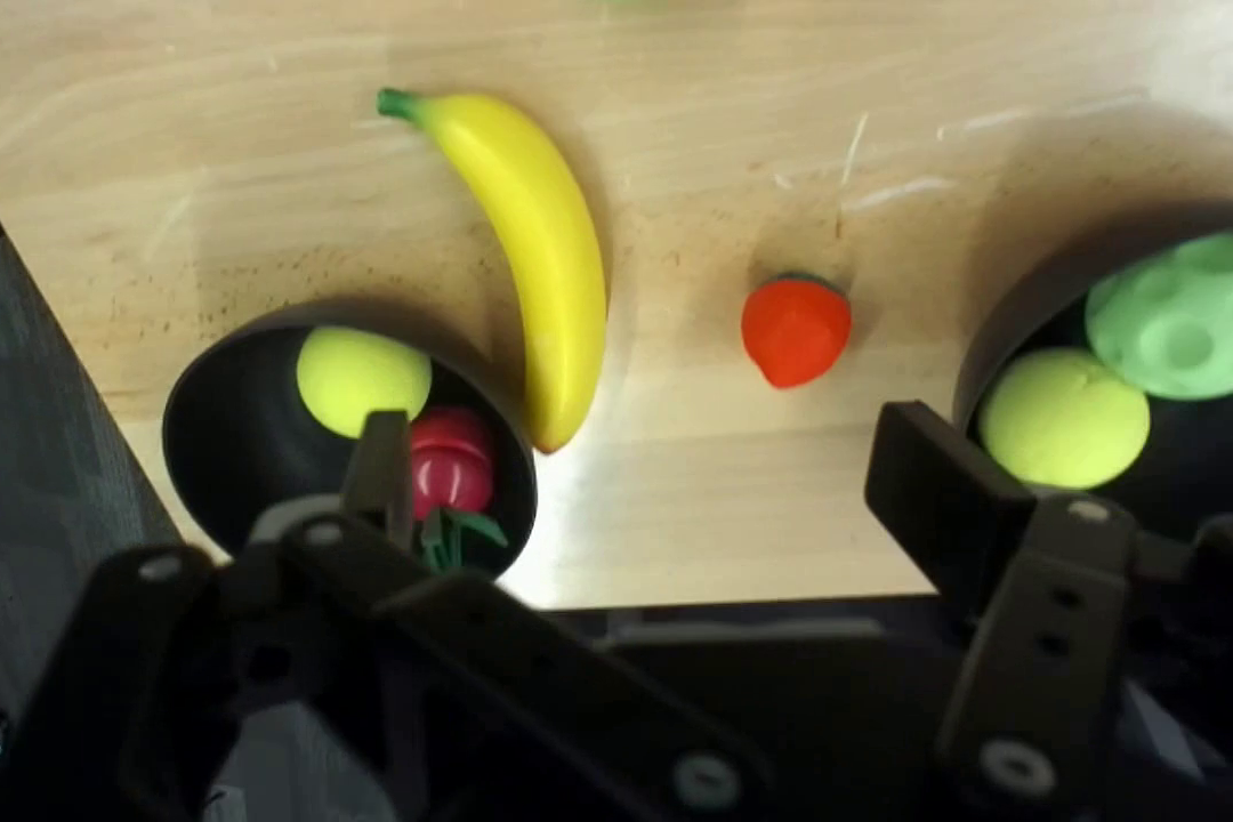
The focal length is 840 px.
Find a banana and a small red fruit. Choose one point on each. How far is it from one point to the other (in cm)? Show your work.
Banana: pixel (557, 273), depth ≈ 33.3 cm
Small red fruit: pixel (796, 330), depth ≈ 33.1 cm
Gap across the image ≈ 9.7 cm
Depth gap = 33.3 − 33.1 = 0.2 cm
Total distance = √(gap across the image² + depth gap²) = √(9.7² + 0.2²) = 9.7 cm
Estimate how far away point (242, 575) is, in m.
0.106
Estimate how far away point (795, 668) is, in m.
0.087
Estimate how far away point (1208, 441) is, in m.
0.360
